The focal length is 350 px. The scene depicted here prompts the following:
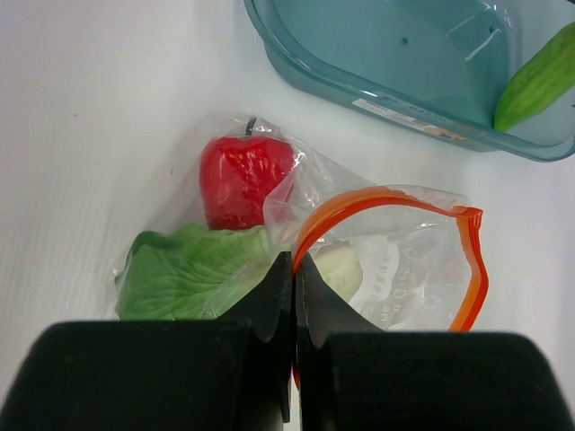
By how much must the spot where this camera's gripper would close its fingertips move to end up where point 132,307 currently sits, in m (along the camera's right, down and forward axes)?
(-0.115, 0.046, 0.099)

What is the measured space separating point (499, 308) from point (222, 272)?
1.065 ft

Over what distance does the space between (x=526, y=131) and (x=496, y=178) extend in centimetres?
5.8

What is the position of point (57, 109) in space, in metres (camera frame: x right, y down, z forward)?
(-0.187, -0.085, 0.276)

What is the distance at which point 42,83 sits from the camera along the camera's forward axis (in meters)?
0.275

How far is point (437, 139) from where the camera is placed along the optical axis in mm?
380

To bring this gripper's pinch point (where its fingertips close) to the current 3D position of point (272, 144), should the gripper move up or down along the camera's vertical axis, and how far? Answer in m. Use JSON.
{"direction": "up", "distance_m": 0.082}

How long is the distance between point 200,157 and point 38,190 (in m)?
0.126

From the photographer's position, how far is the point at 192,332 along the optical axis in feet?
0.112

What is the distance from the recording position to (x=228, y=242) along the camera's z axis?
0.876ft

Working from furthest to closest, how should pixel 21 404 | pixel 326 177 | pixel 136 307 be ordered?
pixel 326 177
pixel 136 307
pixel 21 404

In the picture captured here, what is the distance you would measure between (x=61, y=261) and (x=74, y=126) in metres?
0.108

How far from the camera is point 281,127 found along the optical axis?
0.334m

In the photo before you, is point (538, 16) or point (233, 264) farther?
point (538, 16)

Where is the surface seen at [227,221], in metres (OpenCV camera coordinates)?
(-0.053, 0.004, 0.290)

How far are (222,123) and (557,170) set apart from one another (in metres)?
0.423

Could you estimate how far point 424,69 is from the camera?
39.1cm

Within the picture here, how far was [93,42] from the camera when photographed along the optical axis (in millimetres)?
288

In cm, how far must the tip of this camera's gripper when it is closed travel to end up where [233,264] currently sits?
12.4

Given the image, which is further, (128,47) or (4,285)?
(128,47)

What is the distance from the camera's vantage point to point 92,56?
0.287 meters

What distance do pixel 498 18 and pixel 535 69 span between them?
0.410 feet

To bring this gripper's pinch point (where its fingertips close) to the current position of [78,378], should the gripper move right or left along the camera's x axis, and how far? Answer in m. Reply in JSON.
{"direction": "left", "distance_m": 0.020}

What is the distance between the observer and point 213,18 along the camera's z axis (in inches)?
12.66

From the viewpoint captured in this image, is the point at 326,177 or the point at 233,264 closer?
the point at 233,264

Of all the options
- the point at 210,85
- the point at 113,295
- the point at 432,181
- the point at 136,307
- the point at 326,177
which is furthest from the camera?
the point at 432,181

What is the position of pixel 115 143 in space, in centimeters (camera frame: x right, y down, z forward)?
(-14.6, -6.0, 28.8)
